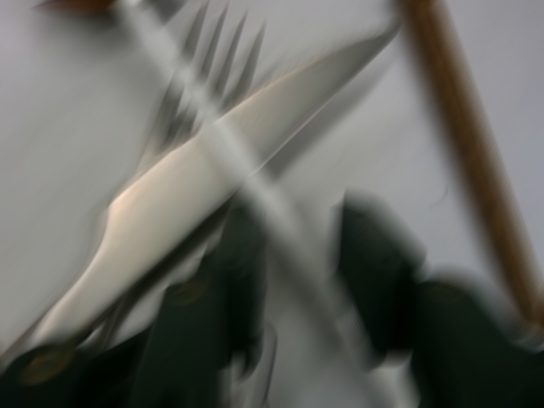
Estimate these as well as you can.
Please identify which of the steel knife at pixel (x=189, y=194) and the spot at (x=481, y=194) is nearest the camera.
the steel knife at pixel (x=189, y=194)

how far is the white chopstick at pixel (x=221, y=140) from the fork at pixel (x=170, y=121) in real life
roughly 23 millimetres

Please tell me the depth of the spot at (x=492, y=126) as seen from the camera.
roughly 132 millimetres

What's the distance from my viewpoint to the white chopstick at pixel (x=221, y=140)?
roughly 100 millimetres

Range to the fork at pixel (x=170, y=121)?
roughly 113 millimetres

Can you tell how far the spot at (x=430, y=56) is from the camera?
roughly 125 millimetres

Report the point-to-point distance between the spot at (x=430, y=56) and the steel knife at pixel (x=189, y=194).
roughly 93 millimetres

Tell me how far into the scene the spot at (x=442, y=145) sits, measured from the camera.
roughly 128 millimetres

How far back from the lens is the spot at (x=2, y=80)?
roughly 109 millimetres

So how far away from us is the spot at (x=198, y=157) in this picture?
roughly 100 millimetres

